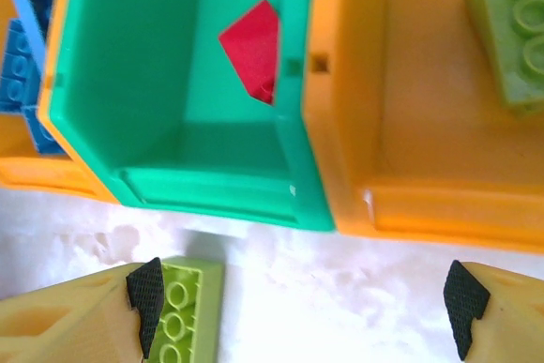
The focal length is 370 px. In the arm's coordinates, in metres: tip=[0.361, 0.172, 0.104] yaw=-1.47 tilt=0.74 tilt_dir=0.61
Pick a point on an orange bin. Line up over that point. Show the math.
Orange bin: at (424, 158)
Where the gripper would land: (380, 246)
Error right in the image ≈ 0.023 m
Error up in the image ≈ 0.040 m
Image right, in the arm's axes = (cos(yaw), sin(yaw)) = (cos(-1.47), sin(-1.47)) = (0.101, -0.995)
Image up, in the arm's axes = (-sin(yaw), cos(yaw)) = (0.995, 0.101)
Move = error right * image right + error up * image up = 0.023 * (0.101, -0.995) + 0.040 * (0.995, 0.101) = (0.042, -0.019) m
New position = tip + move = (0.361, 0.172) + (0.042, -0.019) = (0.403, 0.153) m
Distance to move = sqrt(0.042^2 + (-0.019)^2) = 0.046 m
Lined up already (within 0.02 m)? 0.046 >= 0.02, so no
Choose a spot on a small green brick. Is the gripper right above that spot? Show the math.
Small green brick: at (186, 339)
Where the gripper would land: (380, 246)
Error right in the image ≈ -0.100 m
Error up in the image ≈ -0.049 m
Image right, in the arm's axes = (cos(yaw), sin(yaw)) = (cos(-1.47), sin(-1.47)) = (0.101, -0.995)
Image up, in the arm's axes = (-sin(yaw), cos(yaw)) = (0.995, 0.101)
Move = error right * image right + error up * image up = -0.100 * (0.101, -0.995) + (-0.049) * (0.995, 0.101) = (-0.059, 0.095) m
New position = tip + move = (0.361, 0.172) + (-0.059, 0.095) = (0.302, 0.267) m
Distance to move = sqrt((-0.059)^2 + 0.095^2) = 0.112 m
Lined up (within 0.02 m)? 0.112 >= 0.02, so no
